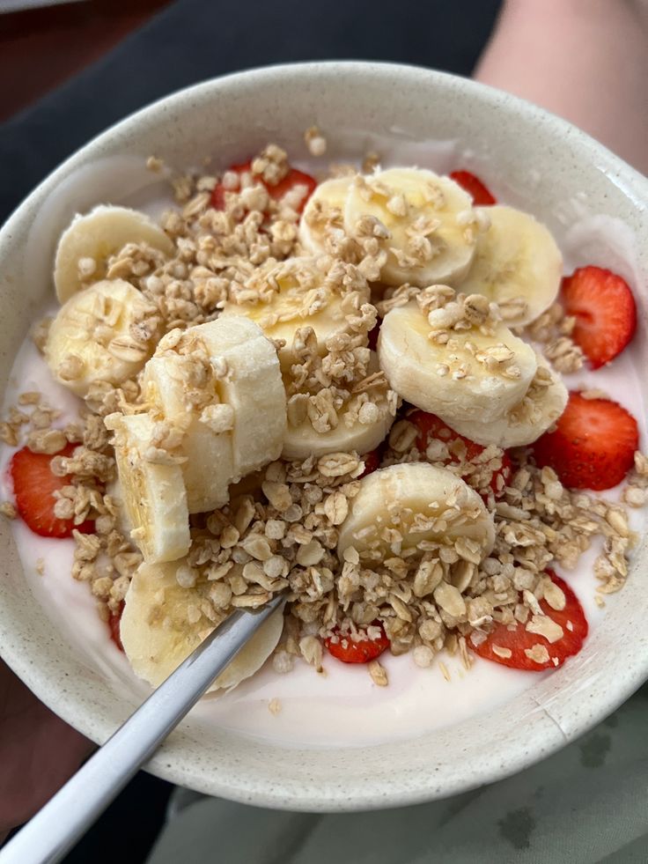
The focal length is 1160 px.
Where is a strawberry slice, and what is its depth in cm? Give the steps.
Position in the image: (532, 639)
Edges: (484, 659), (584, 614)
Span in pixels = sqrt((584 - 484)^2 + (659 - 614)^2) = 110 px
True span ≈ 2.3 cm
Distance from the camera = focal length * true span / span in pixels = 1160 * 2.3 / 110 = 24.3 cm
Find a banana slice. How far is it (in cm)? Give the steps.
Position in the image: (181, 628)
Edges: (125, 607), (266, 658)
Span in pixels = sqrt((266 - 125)^2 + (658 - 607)^2) = 150 px
True span ≈ 3.1 cm
Distance from the camera = focal length * true span / span in pixels = 1160 * 3.1 / 150 = 24.0 cm
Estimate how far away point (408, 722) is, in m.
0.240
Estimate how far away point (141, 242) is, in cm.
27.7
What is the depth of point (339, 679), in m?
0.243
